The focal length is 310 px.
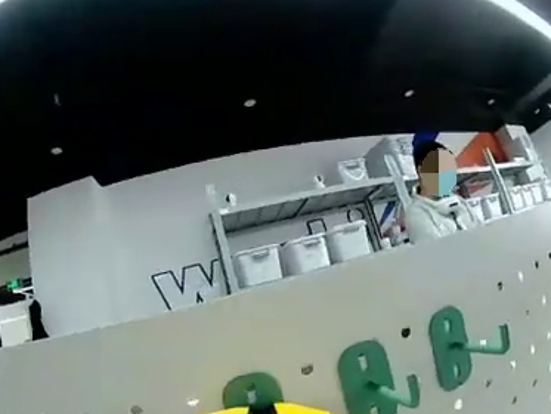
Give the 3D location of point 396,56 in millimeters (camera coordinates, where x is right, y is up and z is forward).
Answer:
(1072, 1367, 2414)

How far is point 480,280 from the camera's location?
146mm

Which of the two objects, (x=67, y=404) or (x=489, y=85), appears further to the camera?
(x=489, y=85)

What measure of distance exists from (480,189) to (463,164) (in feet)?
1.392

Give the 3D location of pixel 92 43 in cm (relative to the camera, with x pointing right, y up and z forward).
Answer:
(-109.7, 108.0, 152.0)

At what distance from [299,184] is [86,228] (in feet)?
6.515

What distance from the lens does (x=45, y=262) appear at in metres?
2.140

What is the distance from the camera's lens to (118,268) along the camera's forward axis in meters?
2.373

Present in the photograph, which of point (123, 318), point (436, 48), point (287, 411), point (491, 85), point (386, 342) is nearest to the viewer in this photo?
point (287, 411)

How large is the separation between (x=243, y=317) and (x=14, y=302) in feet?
12.710

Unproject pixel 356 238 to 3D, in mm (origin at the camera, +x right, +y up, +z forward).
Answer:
(619, -230, 2321)

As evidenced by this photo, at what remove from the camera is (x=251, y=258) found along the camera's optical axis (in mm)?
2059

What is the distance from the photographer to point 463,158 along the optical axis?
3.412m

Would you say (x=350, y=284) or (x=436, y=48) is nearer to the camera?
(x=350, y=284)

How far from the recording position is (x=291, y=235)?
2818 mm

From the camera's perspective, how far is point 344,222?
300.6 cm

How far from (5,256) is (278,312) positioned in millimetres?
4038

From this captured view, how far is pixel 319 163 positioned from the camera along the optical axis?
3.087 metres

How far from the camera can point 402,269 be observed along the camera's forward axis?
140mm

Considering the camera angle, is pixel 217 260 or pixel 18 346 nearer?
pixel 18 346

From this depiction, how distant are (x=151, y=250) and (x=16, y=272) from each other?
1893 mm

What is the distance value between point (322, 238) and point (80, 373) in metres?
2.251

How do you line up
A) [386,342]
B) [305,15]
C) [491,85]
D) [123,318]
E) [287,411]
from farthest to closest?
[491,85] → [123,318] → [305,15] → [386,342] → [287,411]
